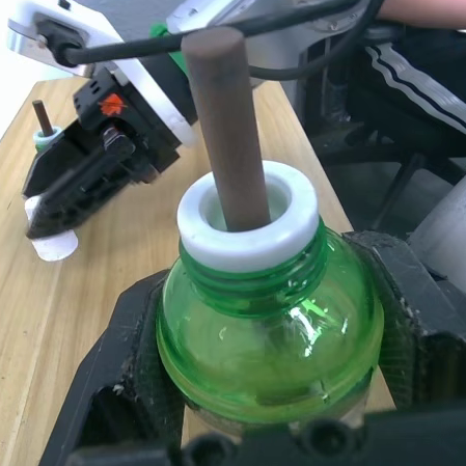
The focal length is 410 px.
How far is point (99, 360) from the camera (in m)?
0.067
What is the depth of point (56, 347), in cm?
21.5
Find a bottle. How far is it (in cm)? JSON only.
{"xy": [269, 323], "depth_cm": 6.9}
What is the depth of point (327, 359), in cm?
7.0
